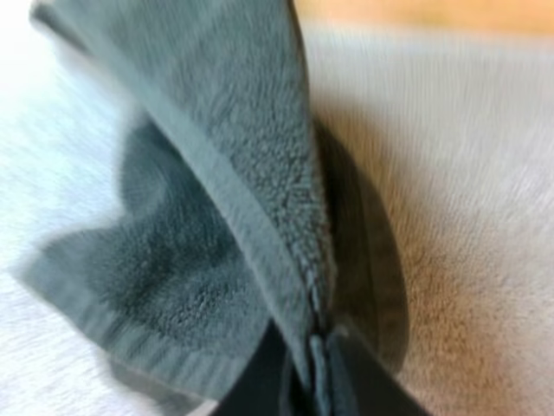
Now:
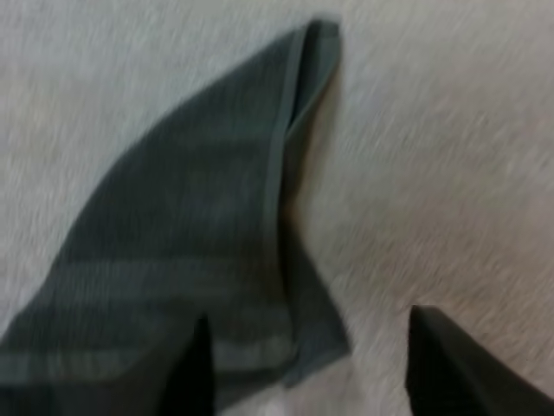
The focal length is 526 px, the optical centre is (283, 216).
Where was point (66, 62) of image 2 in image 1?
out of view
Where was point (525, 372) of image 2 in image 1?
out of view
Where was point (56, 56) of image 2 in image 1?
out of view
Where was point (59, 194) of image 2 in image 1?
out of view
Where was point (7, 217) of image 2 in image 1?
out of view
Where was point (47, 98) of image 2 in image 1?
out of view
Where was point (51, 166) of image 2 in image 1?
out of view
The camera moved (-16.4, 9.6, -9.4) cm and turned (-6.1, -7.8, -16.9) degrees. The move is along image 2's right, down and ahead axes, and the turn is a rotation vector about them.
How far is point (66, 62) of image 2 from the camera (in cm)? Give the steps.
Match in image 1: out of view, so can't triangulate
Estimated depth ≈ 37.1 cm
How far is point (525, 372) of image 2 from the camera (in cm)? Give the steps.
Match in image 1: out of view, so can't triangulate
Estimated depth ≈ 31.9 cm
